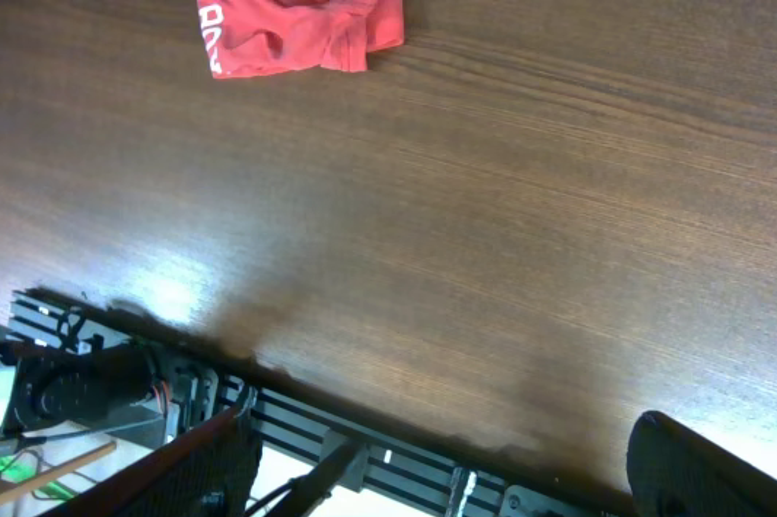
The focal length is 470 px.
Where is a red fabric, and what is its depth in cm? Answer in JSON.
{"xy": [268, 37], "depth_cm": 43.2}
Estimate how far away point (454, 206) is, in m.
0.427
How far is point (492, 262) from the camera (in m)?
0.421
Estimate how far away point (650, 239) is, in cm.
38.6
